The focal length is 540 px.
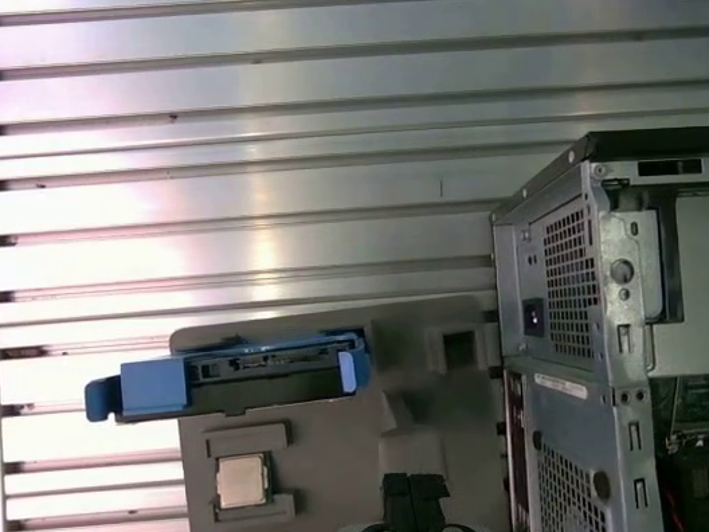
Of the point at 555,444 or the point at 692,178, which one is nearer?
the point at 692,178

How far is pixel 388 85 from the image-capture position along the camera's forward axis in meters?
0.39

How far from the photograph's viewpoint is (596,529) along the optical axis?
22.1 cm

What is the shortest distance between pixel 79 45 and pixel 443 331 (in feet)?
1.09

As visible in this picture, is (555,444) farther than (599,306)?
Yes

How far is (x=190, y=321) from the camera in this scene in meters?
0.38

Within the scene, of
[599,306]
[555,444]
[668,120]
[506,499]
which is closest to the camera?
[599,306]

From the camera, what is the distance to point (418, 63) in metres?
0.40

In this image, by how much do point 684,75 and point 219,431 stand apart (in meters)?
0.42

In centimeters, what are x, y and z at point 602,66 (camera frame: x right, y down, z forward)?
(18.3, -14.7, 39.2)

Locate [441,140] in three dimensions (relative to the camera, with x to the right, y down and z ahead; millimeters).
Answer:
(63, -91, 389)

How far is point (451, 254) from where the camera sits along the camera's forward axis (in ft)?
1.25

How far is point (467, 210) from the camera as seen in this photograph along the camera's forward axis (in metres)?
0.38

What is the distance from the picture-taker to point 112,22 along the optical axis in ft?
1.32

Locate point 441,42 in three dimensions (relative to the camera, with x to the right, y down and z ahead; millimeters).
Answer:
(64, -164, 396)

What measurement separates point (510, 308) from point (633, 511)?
7.12 inches

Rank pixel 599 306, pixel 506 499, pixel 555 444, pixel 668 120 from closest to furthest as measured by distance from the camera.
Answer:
pixel 599 306, pixel 555 444, pixel 506 499, pixel 668 120

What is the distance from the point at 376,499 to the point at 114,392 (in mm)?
210

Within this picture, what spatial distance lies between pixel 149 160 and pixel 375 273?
182mm

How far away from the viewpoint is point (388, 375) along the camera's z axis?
14.40 inches

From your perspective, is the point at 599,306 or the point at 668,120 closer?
the point at 599,306

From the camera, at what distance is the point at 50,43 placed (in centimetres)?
40.1

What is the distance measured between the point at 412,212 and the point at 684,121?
0.700 ft
